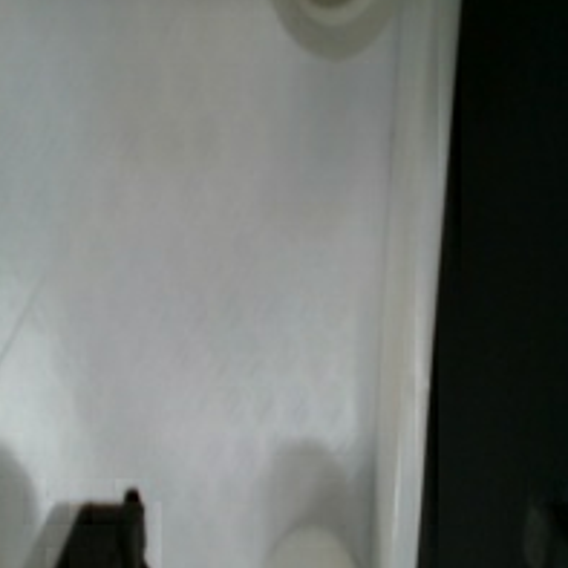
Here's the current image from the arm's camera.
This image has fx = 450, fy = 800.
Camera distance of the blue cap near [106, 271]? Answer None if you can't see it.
None

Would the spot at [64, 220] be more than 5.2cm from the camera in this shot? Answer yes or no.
yes

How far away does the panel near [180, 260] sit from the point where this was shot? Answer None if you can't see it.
12.9cm

